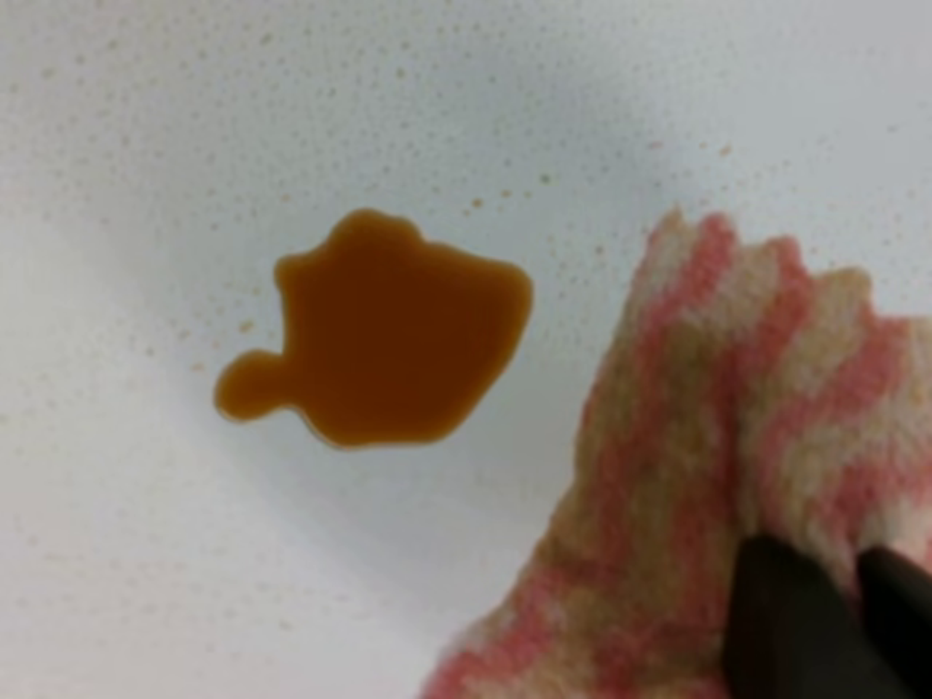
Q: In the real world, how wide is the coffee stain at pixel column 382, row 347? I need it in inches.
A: Somewhere near 2.0 inches.
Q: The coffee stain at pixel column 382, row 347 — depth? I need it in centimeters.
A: It's 19.8 centimeters away.
